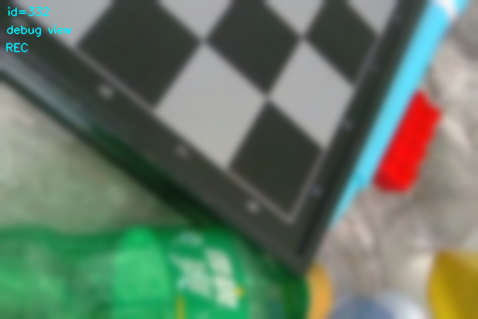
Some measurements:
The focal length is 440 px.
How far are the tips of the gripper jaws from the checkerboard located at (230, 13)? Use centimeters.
Estimated at 13.4 centimeters.
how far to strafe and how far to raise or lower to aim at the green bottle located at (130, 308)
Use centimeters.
Jog 2.5 centimeters left and 4.5 centimeters down.
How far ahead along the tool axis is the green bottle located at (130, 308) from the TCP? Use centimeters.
3.0 centimeters ahead.
